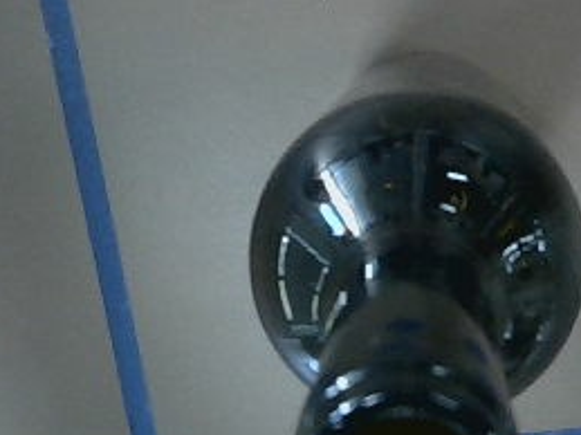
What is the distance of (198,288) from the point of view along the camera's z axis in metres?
0.39

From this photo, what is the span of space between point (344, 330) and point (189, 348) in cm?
25.6

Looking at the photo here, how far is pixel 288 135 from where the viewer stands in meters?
0.37

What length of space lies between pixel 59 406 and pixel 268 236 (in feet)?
0.71

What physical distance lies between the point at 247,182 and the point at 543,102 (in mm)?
110

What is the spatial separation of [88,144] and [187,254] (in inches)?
2.11

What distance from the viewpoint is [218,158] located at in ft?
1.24

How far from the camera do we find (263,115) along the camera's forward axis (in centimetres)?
37.1

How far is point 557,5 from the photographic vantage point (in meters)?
0.35

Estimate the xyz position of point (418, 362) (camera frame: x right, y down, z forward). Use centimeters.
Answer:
(1.6, 1.8, 12.8)

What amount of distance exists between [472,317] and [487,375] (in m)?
0.03

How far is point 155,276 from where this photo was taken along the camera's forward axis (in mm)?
391

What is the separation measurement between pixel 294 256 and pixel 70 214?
19.8cm

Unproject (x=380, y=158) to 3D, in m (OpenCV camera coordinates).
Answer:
(0.018, -0.012, 0.205)

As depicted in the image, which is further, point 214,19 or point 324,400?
point 214,19

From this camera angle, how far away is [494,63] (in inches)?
13.91

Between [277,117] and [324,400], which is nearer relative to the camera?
[324,400]

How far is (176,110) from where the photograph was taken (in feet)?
1.23

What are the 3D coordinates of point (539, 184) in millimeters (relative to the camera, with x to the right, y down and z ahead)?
(52, -7, 212)

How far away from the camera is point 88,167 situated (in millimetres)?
386
